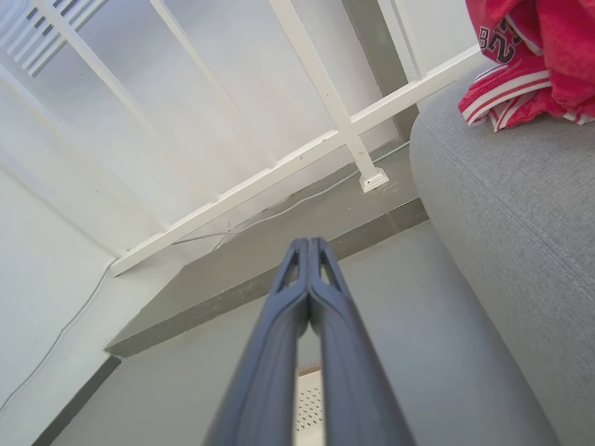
How much farther the point at <258, 256> is than the point at <411, 38> from the camera: 25.5 cm.
Measured from the camera, the closer of the point at <33, 417> and the point at <446, 120> is the point at <446, 120>.
Looking at the point at <199, 271> and the point at <502, 310>, the camera sits closer to the point at <502, 310>.
The point at <135, 199> appears at a camera distance of 84.7 cm.
The point at <258, 256> and the point at <135, 199> are 38.2 cm apart.
The actual distance between the point at <411, 38> and the point at <502, 310> is close to 59.6 cm.
